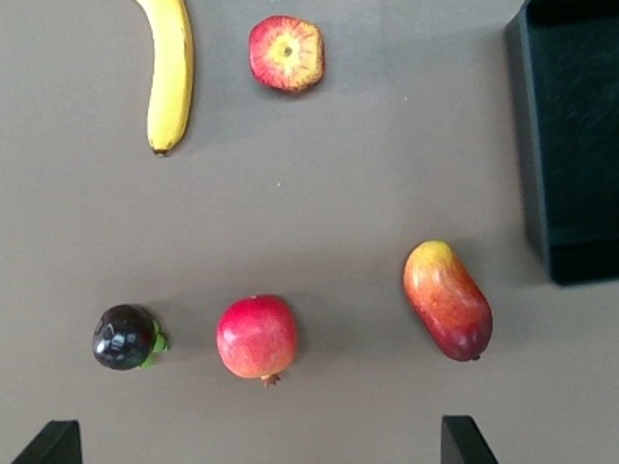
1. The pomegranate at <255, 335> within 20 centimetres of the fingers' ends? Write 1 for yes and 0 for no.
0
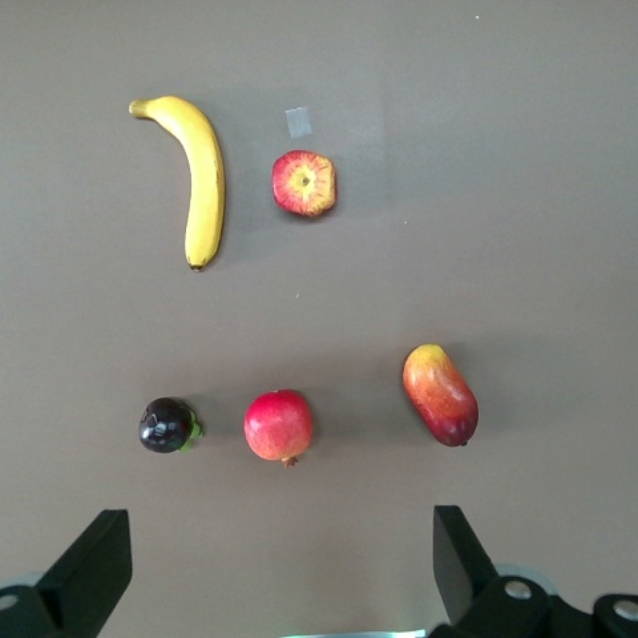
2. The pomegranate at <279, 422> within 60 centimetres of the fingers' ends? Write 1 for yes and 0 for no.
1
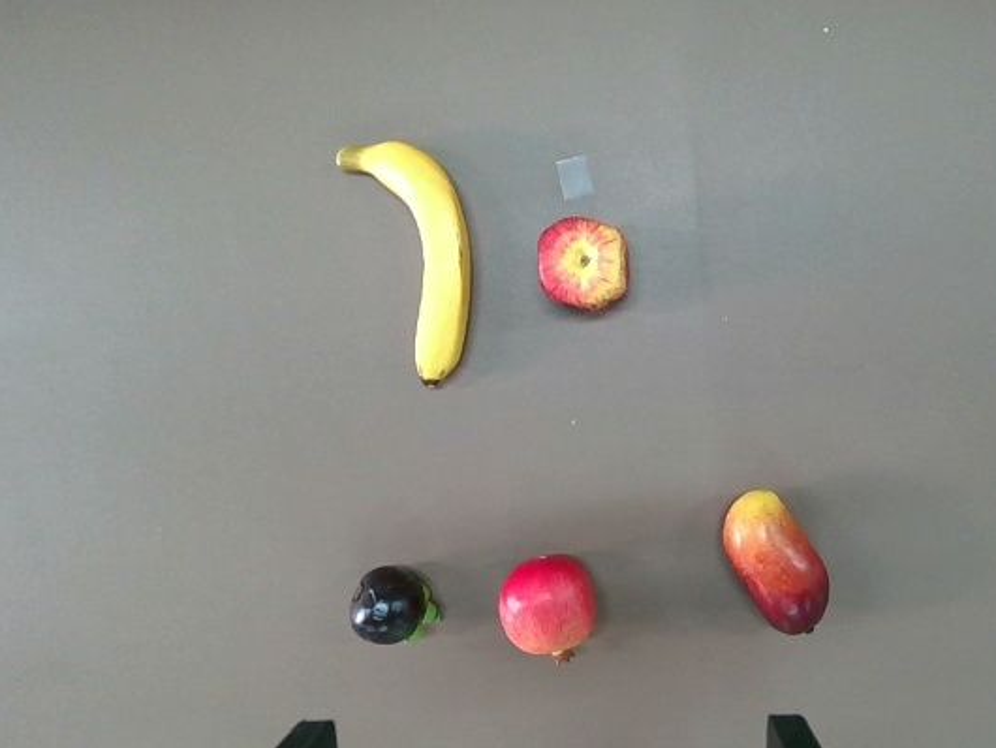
3. The apple at <583, 252> within 84 centimetres of the fingers' ends? Write 1 for yes and 0 for no.
1
